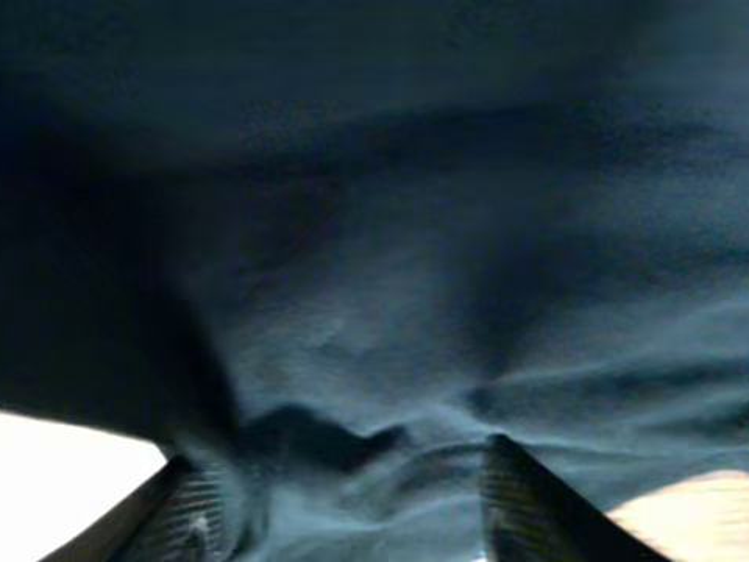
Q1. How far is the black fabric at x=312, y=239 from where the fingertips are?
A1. Roughly 1.7 inches.

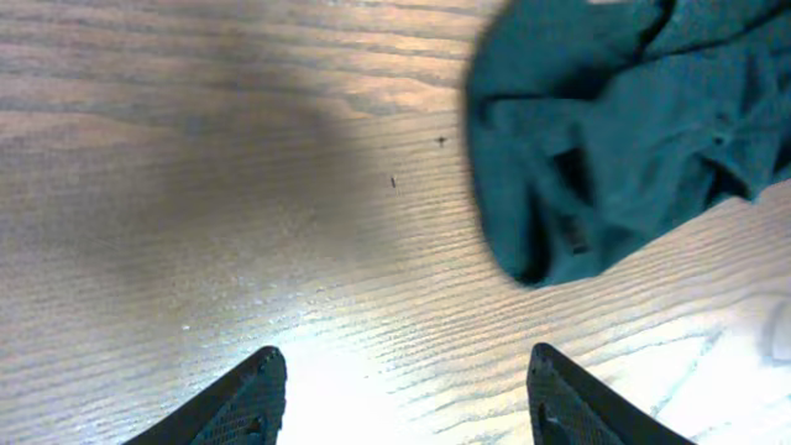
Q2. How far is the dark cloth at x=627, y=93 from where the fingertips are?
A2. Roughly 10.3 inches.

